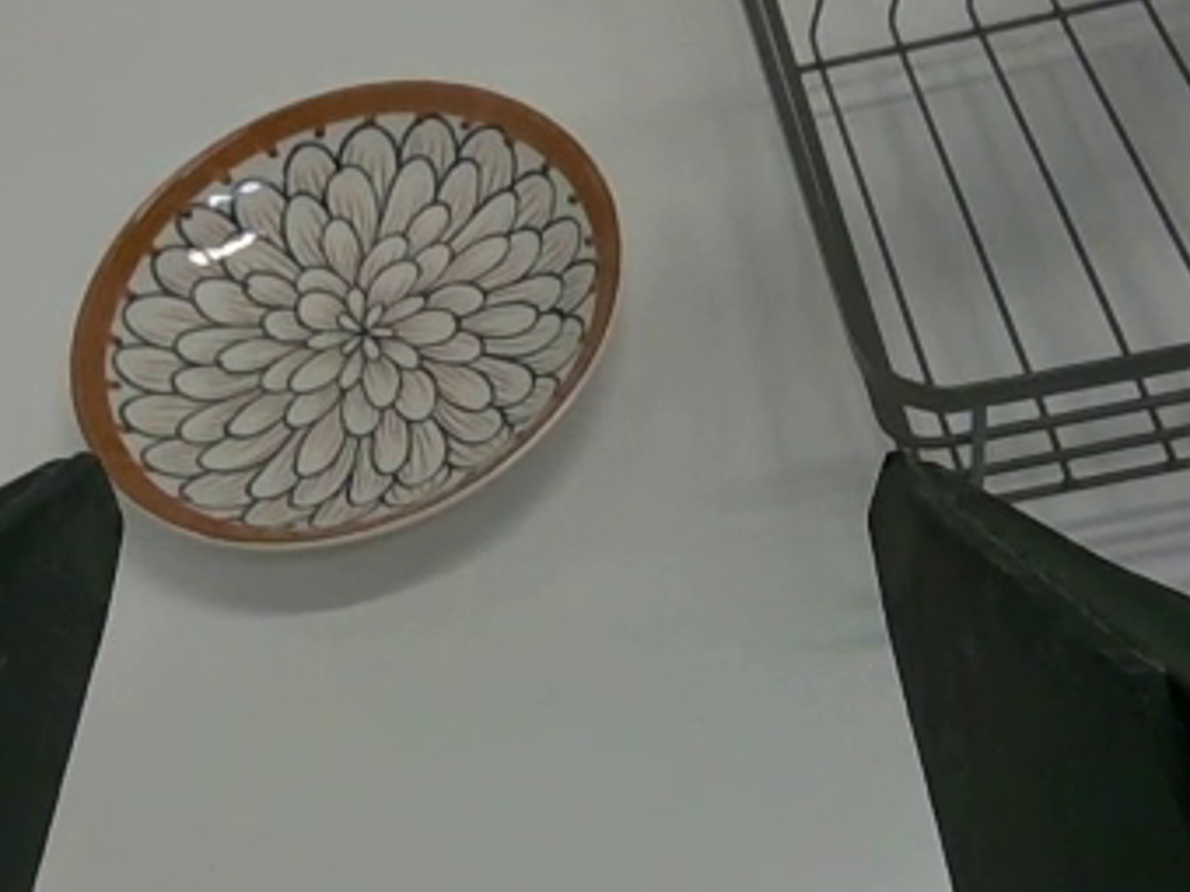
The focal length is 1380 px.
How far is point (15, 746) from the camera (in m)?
0.12
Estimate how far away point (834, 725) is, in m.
0.40
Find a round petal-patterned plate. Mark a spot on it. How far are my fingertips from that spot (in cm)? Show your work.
Where the fingertips would meet: pixel (486, 495), depth ≈ 14.9 cm
Round petal-patterned plate: pixel (362, 302), depth ≈ 52.3 cm
Forward = object depth - fingertip depth = 52.3 - 14.9 = 37.4 cm
Right of the fingertips ≈ -6.4 cm
Down from the fingertips ≈ -2.7 cm
Straight-line distance = √(forward² + right² + down²) = √(37.4² + (-6.4)² + (-2.7)²) = 38.0 cm
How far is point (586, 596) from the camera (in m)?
0.44
